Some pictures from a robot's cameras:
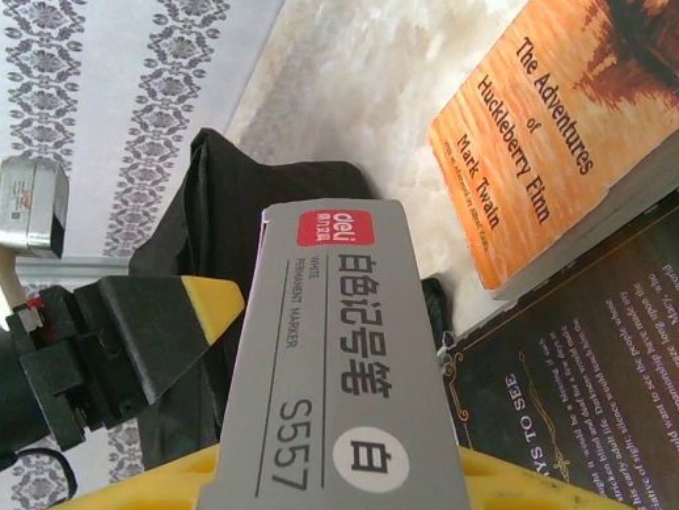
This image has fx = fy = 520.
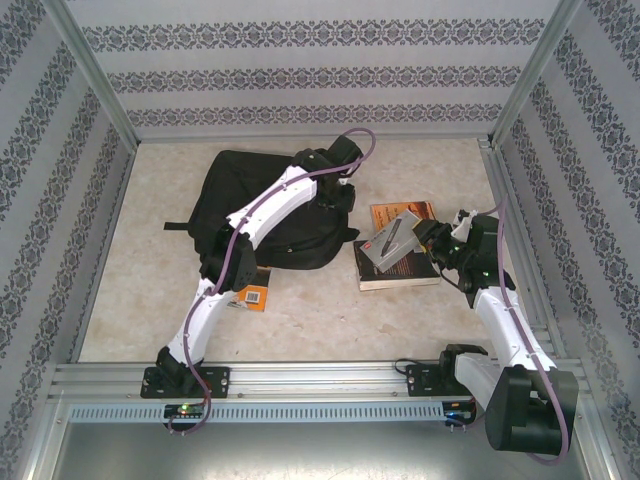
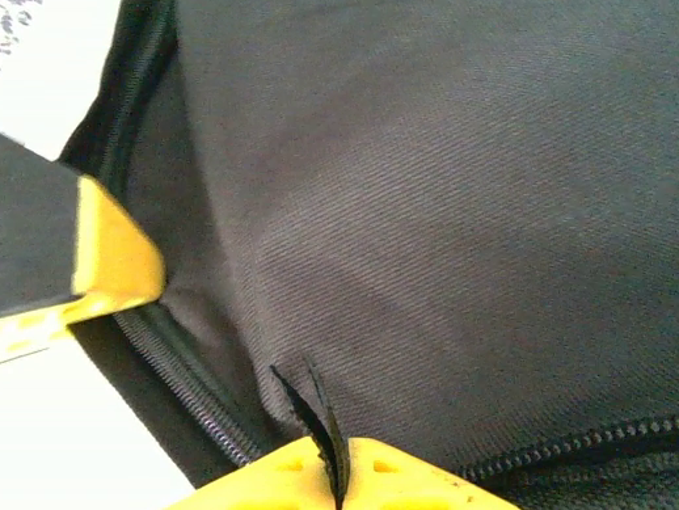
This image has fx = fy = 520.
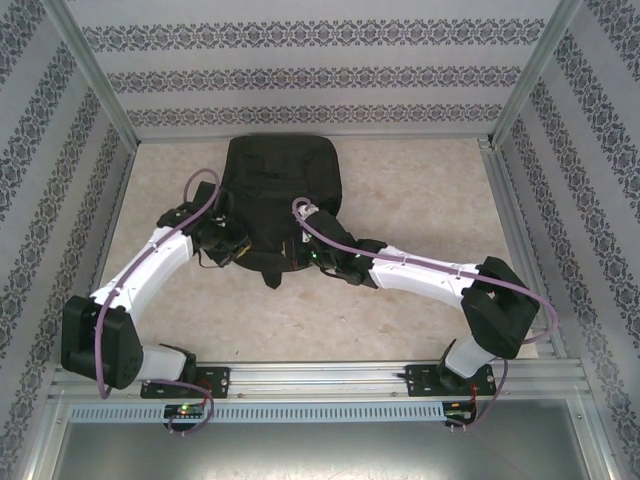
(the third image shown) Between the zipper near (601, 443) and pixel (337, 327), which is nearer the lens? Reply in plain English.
Comparing pixel (337, 327) with the zipper near (601, 443), the nearer to the camera is the zipper near (601, 443).

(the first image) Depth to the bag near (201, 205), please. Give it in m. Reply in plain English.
The bag near (201, 205) appears at a camera distance of 0.302 metres.

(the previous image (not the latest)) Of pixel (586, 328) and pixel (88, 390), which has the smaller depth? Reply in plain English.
Between pixel (586, 328) and pixel (88, 390), the lens is nearest to pixel (586, 328).

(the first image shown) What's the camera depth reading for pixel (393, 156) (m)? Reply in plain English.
From the lens, pixel (393, 156) is about 0.342 metres away.

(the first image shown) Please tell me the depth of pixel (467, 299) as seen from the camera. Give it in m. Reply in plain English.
Pixel (467, 299) is at a depth of 0.278 metres.

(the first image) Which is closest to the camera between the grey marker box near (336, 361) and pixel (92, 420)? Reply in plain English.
Weighing the grey marker box near (336, 361) against pixel (92, 420) for camera distance, the nearer is the grey marker box near (336, 361).

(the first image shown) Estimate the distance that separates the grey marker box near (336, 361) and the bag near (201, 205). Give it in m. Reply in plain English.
The vector from the grey marker box near (336, 361) to the bag near (201, 205) has a length of 0.243 metres.

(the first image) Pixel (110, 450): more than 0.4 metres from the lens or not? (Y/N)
Y.

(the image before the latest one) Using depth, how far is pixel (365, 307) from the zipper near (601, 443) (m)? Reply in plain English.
The 3D distance between pixel (365, 307) and the zipper near (601, 443) comes to 0.059 metres.

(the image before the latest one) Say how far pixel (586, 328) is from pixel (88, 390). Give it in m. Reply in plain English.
Measured in 3D, the distance from pixel (586, 328) to pixel (88, 390) is 0.325 metres.

